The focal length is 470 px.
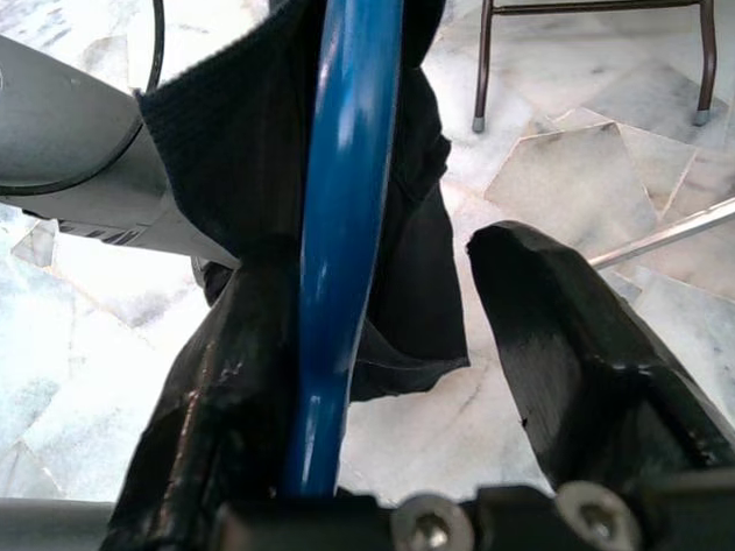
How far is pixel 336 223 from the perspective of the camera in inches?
2.57

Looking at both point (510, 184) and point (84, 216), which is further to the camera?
point (510, 184)

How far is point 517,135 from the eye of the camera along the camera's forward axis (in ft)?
3.220

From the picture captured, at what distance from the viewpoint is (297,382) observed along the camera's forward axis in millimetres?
68

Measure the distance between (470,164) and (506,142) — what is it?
0.097 meters

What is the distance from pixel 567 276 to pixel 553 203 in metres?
0.920

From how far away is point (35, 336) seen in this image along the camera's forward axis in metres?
0.899

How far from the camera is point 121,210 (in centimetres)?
26.7

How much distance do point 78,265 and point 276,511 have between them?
1061 mm

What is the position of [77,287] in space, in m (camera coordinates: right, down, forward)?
(-0.580, 0.023, 0.931)

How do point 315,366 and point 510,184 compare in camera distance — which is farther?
point 510,184

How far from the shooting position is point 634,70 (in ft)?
3.398

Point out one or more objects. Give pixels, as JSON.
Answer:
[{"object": "blue plastic hanger", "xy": [340, 227]}]

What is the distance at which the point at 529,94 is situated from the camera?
1022 millimetres

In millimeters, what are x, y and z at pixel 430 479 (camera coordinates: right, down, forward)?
(98, 318, 732)

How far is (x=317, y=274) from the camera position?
0.067 metres

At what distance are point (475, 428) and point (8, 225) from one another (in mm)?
1032

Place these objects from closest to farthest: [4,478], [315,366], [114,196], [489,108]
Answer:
[315,366]
[114,196]
[4,478]
[489,108]
